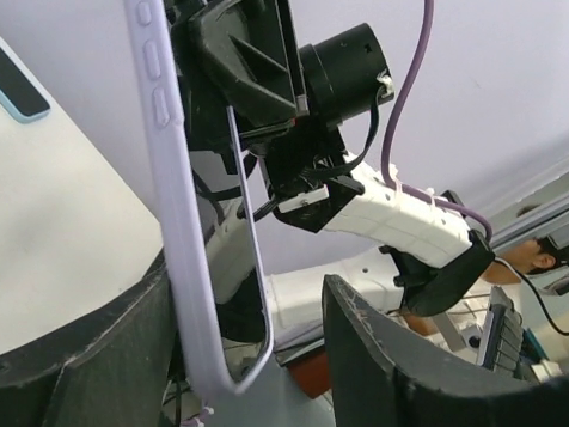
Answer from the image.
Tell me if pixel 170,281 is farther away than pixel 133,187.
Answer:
No.
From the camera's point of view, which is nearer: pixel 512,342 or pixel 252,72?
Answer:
Pixel 252,72.
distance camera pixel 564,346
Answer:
About 259.9 cm.
